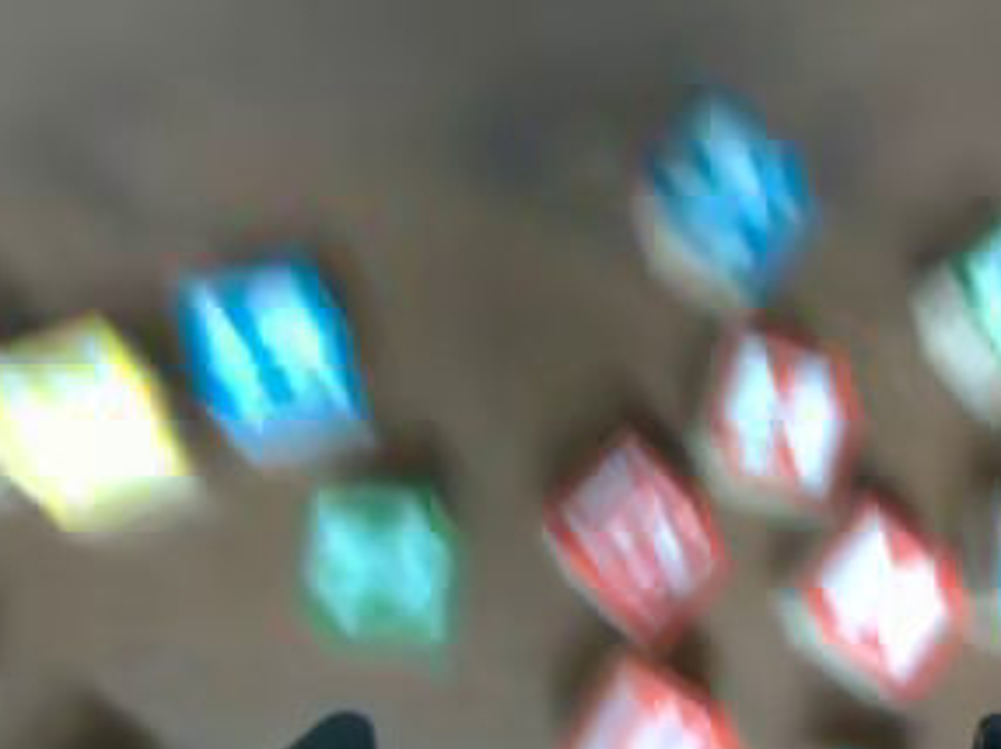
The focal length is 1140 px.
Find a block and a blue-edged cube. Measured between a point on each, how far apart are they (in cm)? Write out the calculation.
Block: at (999, 306), depth ~ 28.4 cm
Blue-edged cube: at (278, 383), depth ~ 25.1 cm
Difference in the image plane ~ 17.0 cm
Depth difference = 28.4 - 25.1 = 3.3 cm
Straight-line distance = sqrt(difference in the image plane**2 + depth difference**2) = sqrt(17.0**2 + 3.3**2) = 17.3 cm
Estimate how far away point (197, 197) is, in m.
0.29
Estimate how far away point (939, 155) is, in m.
0.32
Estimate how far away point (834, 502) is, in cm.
29.8
